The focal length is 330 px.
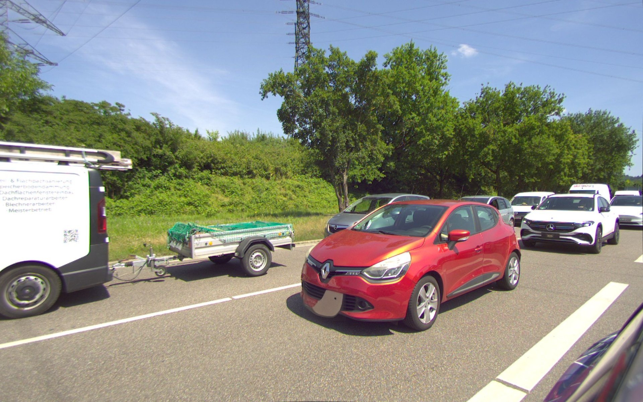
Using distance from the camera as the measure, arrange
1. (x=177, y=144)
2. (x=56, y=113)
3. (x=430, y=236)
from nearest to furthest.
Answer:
(x=430, y=236) < (x=56, y=113) < (x=177, y=144)

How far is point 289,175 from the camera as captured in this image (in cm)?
2757

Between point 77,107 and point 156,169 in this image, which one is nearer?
point 77,107

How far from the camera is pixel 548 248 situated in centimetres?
960

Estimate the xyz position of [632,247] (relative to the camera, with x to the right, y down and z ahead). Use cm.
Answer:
(924, 142, 974)

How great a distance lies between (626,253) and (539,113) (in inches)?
735

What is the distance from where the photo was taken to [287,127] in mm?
14364

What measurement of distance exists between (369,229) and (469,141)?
2631 cm

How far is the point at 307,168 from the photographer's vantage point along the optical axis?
28885mm

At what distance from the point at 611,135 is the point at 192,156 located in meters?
56.7

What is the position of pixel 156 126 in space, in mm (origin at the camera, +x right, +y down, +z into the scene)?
(-9191, -3878, 19077)

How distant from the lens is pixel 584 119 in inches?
1839

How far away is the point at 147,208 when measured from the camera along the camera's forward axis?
624 inches

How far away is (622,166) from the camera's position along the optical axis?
53900 mm

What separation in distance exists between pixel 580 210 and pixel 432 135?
57.2 feet

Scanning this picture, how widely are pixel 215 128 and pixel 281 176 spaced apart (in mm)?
6757

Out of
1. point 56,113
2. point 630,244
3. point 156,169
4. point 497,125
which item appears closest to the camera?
point 630,244

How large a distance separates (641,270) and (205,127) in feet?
86.0

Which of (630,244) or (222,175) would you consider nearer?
(630,244)

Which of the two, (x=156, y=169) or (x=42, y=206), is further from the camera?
(x=156, y=169)

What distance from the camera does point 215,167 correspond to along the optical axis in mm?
23327

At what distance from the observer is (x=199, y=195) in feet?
59.0

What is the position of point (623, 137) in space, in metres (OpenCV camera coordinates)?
(40.86, -7.66, 44.41)
